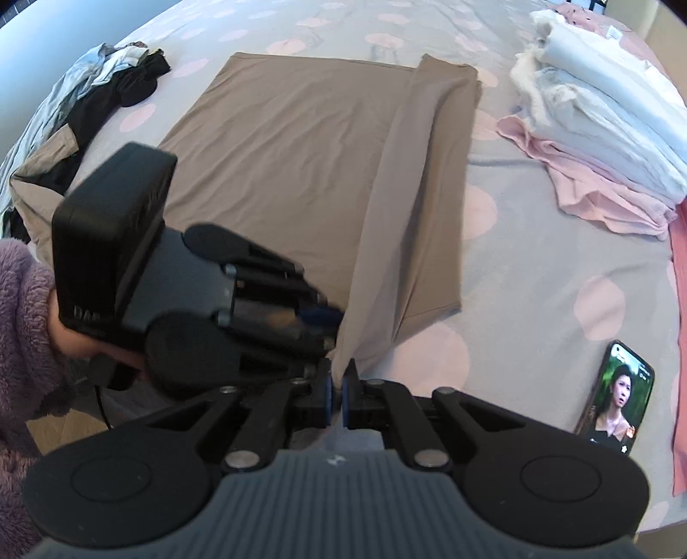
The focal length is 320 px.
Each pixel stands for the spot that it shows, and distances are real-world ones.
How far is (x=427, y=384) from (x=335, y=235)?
14.3cm

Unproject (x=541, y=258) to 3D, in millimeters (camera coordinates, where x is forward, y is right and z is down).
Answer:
(254, 188, -29)

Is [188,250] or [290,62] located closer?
[188,250]

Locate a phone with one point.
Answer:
[618,395]

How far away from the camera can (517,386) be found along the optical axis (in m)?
0.215

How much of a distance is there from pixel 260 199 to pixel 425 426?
27.5cm

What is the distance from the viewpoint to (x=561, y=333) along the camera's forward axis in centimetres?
22.6

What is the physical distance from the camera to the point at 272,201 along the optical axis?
0.967 feet

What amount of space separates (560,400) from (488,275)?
0.408ft

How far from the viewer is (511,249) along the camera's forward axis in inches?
10.23

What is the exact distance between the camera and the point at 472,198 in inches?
11.18

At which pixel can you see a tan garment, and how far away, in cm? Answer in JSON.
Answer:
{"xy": [300, 145], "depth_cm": 32.3}

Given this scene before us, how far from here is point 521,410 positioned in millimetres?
208

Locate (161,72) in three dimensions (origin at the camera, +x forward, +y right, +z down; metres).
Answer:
(0.449, -0.342, -0.423)

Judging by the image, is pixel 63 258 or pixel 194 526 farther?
pixel 63 258

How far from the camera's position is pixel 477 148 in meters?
0.311

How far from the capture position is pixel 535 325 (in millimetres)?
231

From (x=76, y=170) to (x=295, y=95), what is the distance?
1.227 feet

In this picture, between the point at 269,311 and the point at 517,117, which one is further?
the point at 517,117
